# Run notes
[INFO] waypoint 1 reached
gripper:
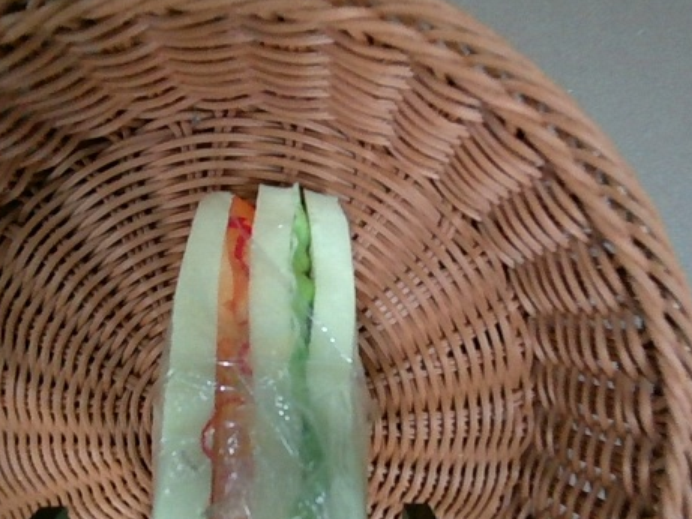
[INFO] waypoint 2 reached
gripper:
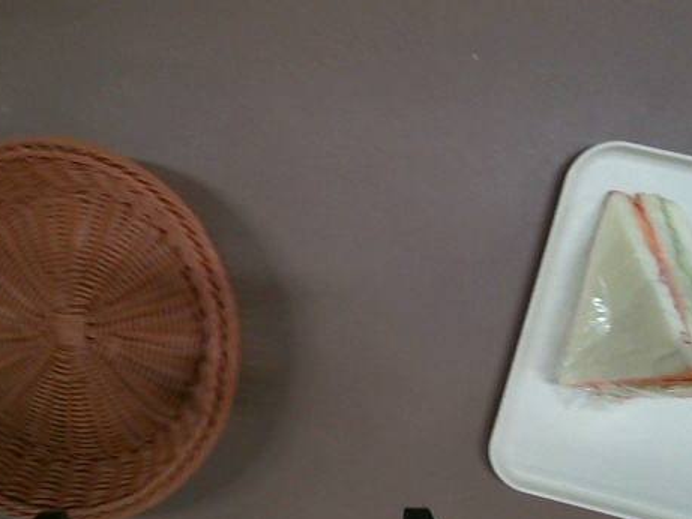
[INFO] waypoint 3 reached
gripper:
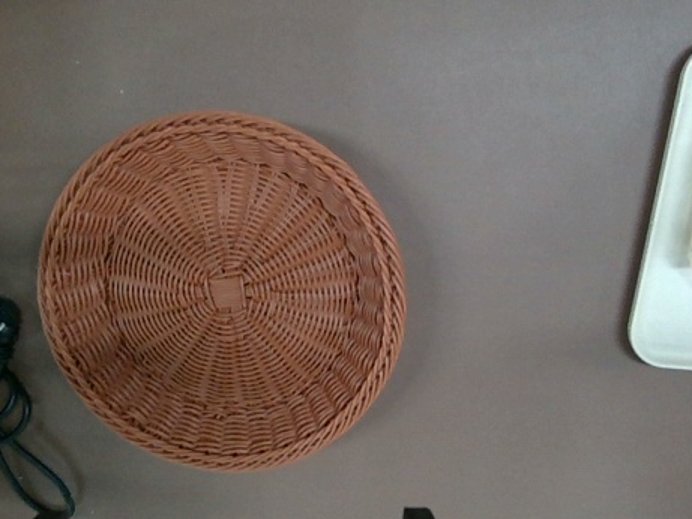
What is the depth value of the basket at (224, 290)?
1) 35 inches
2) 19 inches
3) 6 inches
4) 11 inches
2) 19 inches
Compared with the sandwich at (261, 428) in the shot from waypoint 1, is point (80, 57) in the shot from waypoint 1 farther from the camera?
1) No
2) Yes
2) Yes
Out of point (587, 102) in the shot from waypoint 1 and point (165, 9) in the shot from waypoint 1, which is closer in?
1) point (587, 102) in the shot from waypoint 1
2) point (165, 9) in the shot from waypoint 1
2) point (165, 9) in the shot from waypoint 1
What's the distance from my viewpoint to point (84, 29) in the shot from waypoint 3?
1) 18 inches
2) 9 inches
1) 18 inches
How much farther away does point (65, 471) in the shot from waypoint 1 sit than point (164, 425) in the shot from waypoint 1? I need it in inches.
3 inches
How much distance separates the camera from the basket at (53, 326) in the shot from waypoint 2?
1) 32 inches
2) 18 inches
2) 18 inches
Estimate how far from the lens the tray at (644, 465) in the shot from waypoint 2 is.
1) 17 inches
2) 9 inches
1) 17 inches
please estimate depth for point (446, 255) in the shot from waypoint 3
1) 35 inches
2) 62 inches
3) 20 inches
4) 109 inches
3) 20 inches
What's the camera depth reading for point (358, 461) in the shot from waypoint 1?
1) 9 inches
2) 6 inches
2) 6 inches
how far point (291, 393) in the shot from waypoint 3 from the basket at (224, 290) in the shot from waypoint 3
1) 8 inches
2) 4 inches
2) 4 inches
